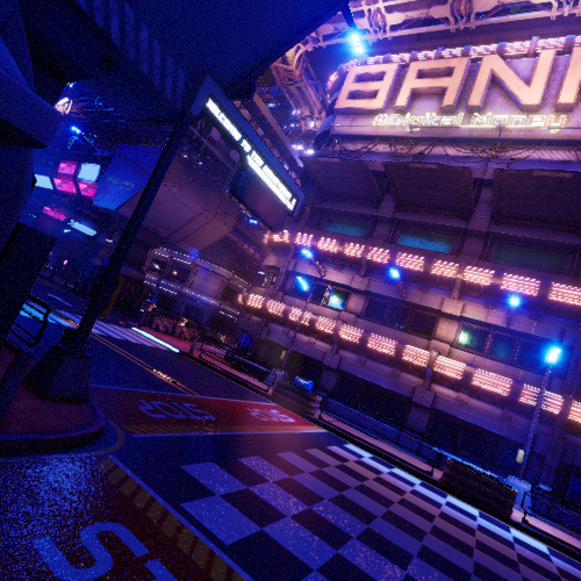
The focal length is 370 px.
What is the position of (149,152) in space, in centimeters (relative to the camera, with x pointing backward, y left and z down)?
(-2982, 1174, -1144)

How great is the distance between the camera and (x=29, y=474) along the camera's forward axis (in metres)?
4.51

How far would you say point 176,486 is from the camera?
5.80 metres

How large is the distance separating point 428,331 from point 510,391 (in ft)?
15.5

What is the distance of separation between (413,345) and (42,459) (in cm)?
1752

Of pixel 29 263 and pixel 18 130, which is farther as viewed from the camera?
pixel 29 263

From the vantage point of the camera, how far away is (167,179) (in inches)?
1148

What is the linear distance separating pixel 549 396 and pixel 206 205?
28.0 meters

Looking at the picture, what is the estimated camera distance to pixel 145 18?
25.3 feet

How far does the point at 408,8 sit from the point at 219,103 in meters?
21.4

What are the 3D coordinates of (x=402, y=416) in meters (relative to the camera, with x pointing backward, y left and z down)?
(-19.47, -5.64, 6.36)

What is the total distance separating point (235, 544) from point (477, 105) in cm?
2288

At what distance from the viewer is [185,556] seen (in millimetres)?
4318

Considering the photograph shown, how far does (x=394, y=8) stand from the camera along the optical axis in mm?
23129

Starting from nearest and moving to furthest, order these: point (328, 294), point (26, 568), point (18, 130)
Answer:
point (26, 568) < point (18, 130) < point (328, 294)

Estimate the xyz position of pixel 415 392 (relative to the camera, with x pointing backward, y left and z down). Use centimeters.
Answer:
(-1877, -607, 494)

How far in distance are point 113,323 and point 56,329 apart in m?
8.43

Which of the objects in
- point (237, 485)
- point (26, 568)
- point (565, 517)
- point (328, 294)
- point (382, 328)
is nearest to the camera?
point (26, 568)

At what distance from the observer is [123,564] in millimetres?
3786

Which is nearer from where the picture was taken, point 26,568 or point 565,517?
point 26,568

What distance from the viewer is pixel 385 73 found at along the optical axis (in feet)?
77.6

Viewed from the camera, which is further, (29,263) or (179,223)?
(179,223)

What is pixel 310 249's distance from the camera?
2364 cm
